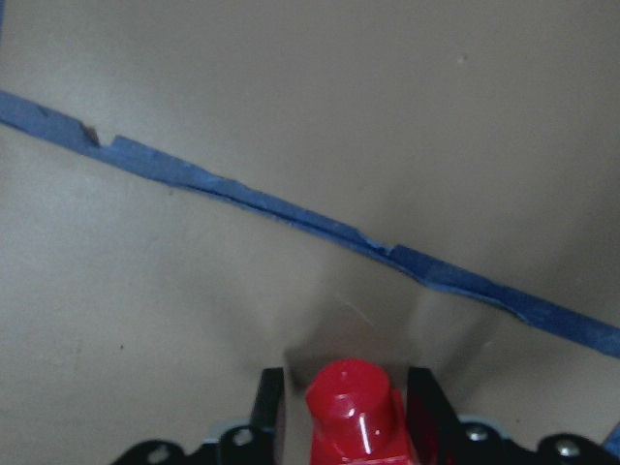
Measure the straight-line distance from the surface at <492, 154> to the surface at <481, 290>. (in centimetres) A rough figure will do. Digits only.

4

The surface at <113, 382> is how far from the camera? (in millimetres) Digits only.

164

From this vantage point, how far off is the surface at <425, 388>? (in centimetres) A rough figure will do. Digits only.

14

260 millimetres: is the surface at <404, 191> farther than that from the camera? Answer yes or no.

no

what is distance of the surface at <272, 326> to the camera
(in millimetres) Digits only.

150

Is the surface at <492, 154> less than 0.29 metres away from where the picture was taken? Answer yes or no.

yes

